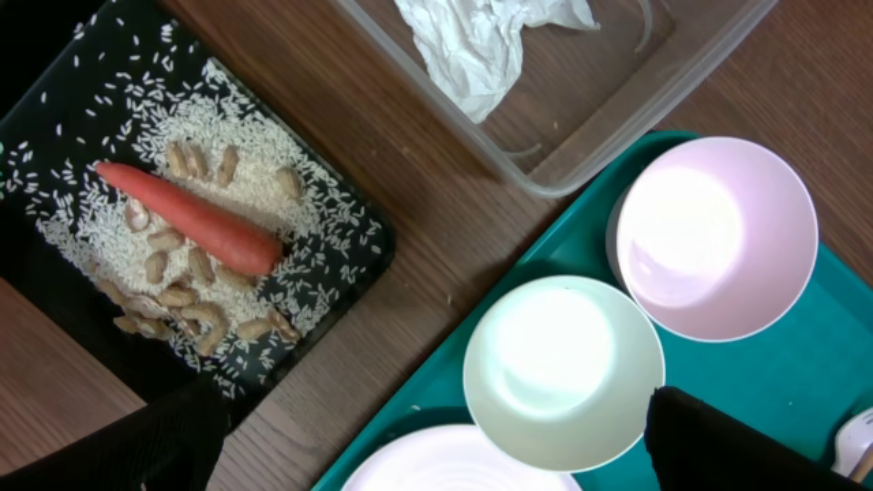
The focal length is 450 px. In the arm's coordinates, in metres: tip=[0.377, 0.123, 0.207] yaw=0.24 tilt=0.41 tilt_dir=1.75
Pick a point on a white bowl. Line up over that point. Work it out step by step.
White bowl: at (565, 353)
Going straight down, the gripper lands at: (428, 281)
Offset right in the image ≈ 0.091 m
Offset up in the image ≈ -0.047 m
Image right, in the arm's axes = (cos(yaw), sin(yaw)) = (cos(0.24), sin(0.24)) = (0.971, 0.238)
Image up, in the arm's axes = (-sin(yaw), cos(yaw)) = (-0.238, 0.971)
Move = offset right * image right + offset up * image up = 0.091 * (0.971, 0.238) + (-0.047) * (-0.238, 0.971) = (0.100, -0.024) m
New position = tip + move = (0.377, 0.123) + (0.100, -0.024) = (0.477, 0.099) m
Length of the move = sqrt(0.100^2 + (-0.024)^2) = 0.103 m
Lined up before the move (within 0.02 m)? 0.103 >= 0.02, so no
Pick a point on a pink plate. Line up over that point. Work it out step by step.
Pink plate: at (444, 458)
Going straight down, the gripper lands at: (428, 281)
Offset right in the image ≈ 0.011 m
Offset up in the image ≈ -0.123 m
Image right, in the arm's axes = (cos(yaw), sin(yaw)) = (cos(0.24), sin(0.24)) = (0.971, 0.238)
Image up, in the arm's axes = (-sin(yaw), cos(yaw)) = (-0.238, 0.971)
Move = offset right * image right + offset up * image up = 0.011 * (0.971, 0.238) + (-0.123) * (-0.238, 0.971) = (0.040, -0.117) m
New position = tip + move = (0.377, 0.123) + (0.040, -0.117) = (0.417, 0.006) m
Length of the move = sqrt(0.040^2 + (-0.117)^2) = 0.124 m
Lined up before the move (within 0.02 m)? 0.124 >= 0.02, so no
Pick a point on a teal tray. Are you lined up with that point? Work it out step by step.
Teal tray: at (786, 379)
Going straight down, the gripper lands at: (428, 281)
Offset right in the image ≈ 0.251 m
Offset up in the image ≈ -0.068 m
Image right, in the arm's axes = (cos(yaw), sin(yaw)) = (cos(0.24), sin(0.24)) = (0.971, 0.238)
Image up, in the arm's axes = (-sin(yaw), cos(yaw)) = (-0.238, 0.971)
Move = offset right * image right + offset up * image up = 0.251 * (0.971, 0.238) + (-0.068) * (-0.238, 0.971) = (0.260, -0.006) m
New position = tip + move = (0.377, 0.123) + (0.260, -0.006) = (0.637, 0.117) m
Length of the move = sqrt(0.260^2 + (-0.006)^2) = 0.260 m
Lined up (within 0.02 m)? 0.260 >= 0.02, so no
